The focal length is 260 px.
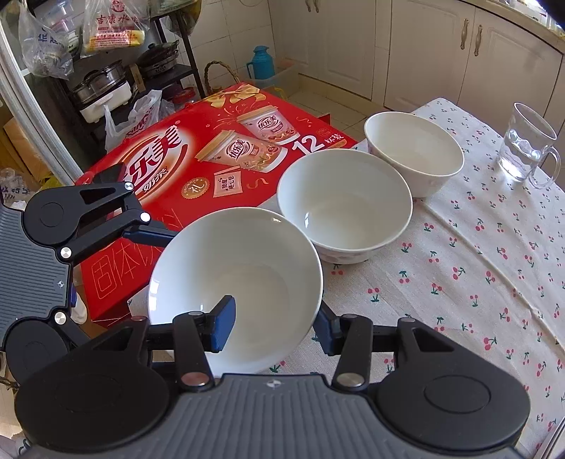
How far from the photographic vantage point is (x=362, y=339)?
0.079 m

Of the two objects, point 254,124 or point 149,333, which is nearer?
point 149,333

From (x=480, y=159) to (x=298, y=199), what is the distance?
292 millimetres

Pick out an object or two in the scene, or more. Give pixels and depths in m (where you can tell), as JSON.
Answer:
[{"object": "glass mug", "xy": [527, 144]}, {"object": "cherry-print tablecloth", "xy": [477, 282], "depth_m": 0.191}, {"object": "big red gift box", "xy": [211, 151], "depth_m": 0.374}]

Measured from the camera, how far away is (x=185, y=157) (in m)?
0.377

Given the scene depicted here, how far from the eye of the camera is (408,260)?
0.701ft

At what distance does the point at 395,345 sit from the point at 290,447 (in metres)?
0.060

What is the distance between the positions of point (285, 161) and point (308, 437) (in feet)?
1.082

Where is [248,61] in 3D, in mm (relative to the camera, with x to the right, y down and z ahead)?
(-161, -1152, 1384)

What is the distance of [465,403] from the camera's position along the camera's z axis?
4.0 centimetres

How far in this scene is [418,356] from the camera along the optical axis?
63mm

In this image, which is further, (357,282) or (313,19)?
(313,19)

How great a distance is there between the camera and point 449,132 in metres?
0.309

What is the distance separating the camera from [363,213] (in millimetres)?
234

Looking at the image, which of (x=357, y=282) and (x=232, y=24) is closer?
(x=357, y=282)

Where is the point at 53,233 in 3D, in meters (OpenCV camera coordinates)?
(-0.130, -0.005, 0.116)

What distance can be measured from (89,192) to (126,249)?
0.165 m

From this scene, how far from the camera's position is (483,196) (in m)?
0.241
